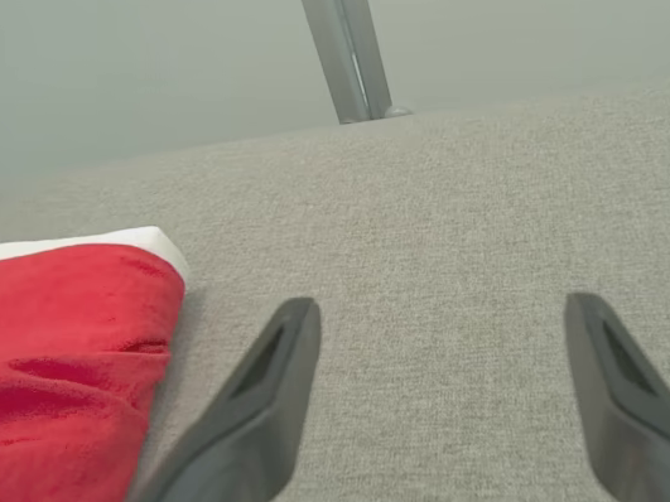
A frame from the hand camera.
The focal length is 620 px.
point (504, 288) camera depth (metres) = 0.247
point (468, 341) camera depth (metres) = 0.230
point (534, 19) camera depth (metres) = 0.681
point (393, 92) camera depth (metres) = 0.775
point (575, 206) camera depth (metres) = 0.280
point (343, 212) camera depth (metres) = 0.329
